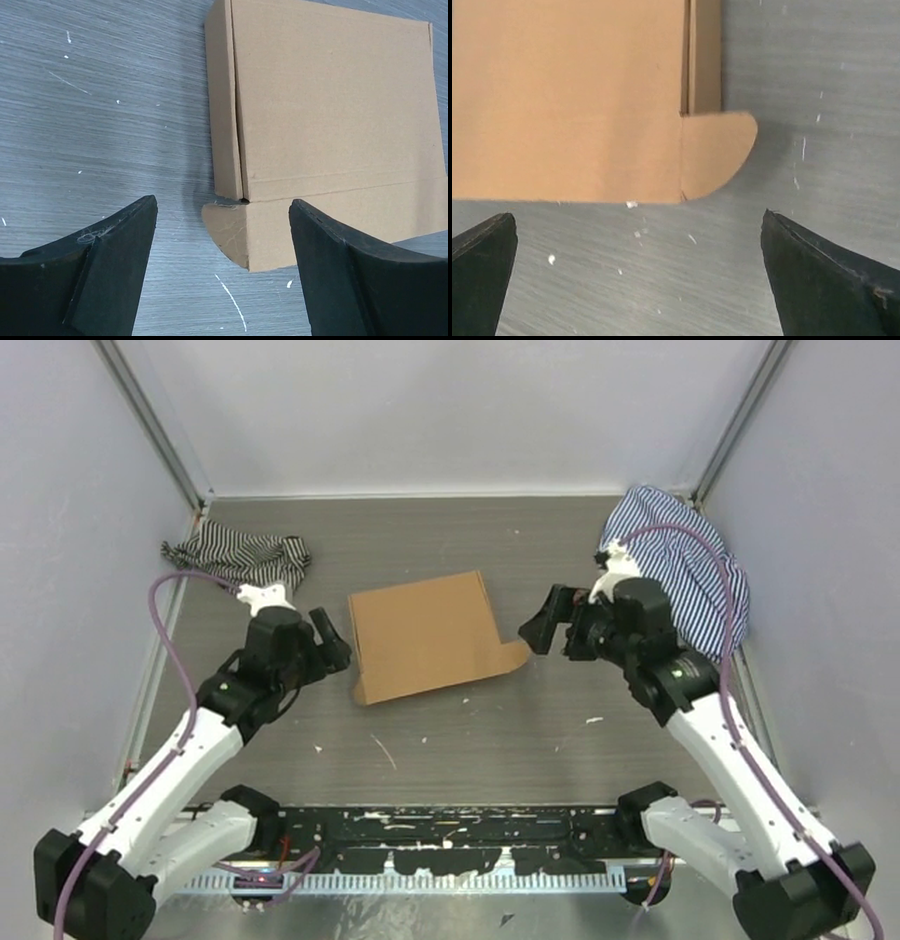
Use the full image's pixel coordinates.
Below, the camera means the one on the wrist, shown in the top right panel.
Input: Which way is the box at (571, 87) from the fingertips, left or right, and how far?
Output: left by 5.2 centimeters
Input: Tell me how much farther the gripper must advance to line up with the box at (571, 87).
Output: about 17.9 centimeters
